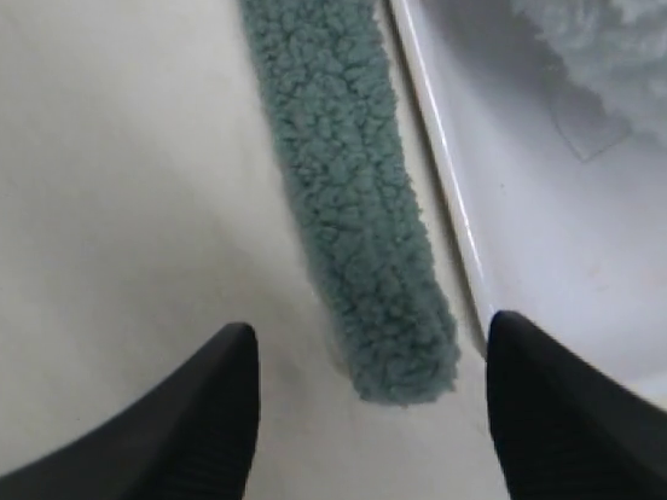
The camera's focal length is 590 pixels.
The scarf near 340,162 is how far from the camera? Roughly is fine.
About 15 cm
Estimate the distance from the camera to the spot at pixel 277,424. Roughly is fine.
About 17 cm
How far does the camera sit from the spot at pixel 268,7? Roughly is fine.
About 15 cm
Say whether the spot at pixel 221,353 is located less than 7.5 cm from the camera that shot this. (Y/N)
N
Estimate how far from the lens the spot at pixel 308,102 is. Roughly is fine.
About 15 cm
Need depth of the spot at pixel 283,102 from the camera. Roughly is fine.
About 15 cm
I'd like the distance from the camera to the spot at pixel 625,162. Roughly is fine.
About 17 cm
